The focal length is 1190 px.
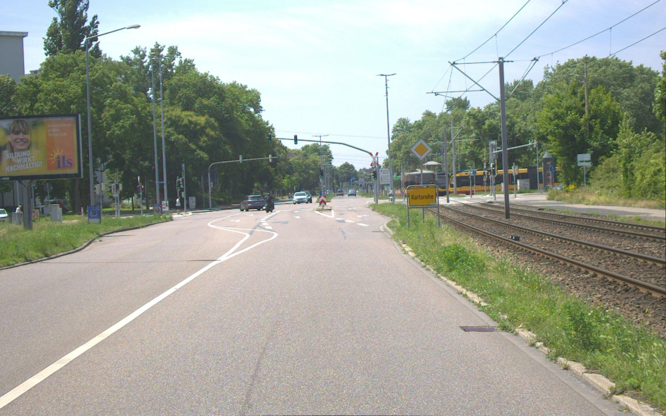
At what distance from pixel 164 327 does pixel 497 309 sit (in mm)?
4253

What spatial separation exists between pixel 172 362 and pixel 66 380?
50.8 inches

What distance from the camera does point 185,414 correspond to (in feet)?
27.5

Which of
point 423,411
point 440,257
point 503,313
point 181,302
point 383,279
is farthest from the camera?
point 440,257

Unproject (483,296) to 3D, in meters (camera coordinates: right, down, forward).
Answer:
(2.19, 1.33, 17.04)

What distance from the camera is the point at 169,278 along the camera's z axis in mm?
21110

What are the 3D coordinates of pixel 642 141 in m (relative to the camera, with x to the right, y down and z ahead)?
(20.32, -4.01, 77.46)

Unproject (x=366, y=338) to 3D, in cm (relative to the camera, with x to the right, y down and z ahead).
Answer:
(38, 144, 1277)

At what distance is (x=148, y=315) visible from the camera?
1495 centimetres

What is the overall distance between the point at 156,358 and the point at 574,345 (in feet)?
12.7

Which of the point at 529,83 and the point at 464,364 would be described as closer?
the point at 464,364

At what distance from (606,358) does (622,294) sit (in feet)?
21.3

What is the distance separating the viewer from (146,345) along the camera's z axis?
12089 mm

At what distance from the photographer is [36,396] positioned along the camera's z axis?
29.7 feet

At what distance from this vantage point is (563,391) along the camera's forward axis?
927cm

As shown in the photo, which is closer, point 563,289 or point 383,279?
point 563,289

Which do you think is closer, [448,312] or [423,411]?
[423,411]

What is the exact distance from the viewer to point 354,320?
14527 millimetres

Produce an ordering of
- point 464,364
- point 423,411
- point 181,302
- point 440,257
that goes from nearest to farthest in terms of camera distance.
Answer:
point 423,411
point 464,364
point 181,302
point 440,257

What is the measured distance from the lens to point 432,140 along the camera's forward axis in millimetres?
41512

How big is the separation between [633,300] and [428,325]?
3483 millimetres

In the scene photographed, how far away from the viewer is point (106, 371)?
1031 centimetres

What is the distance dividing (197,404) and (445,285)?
446 inches
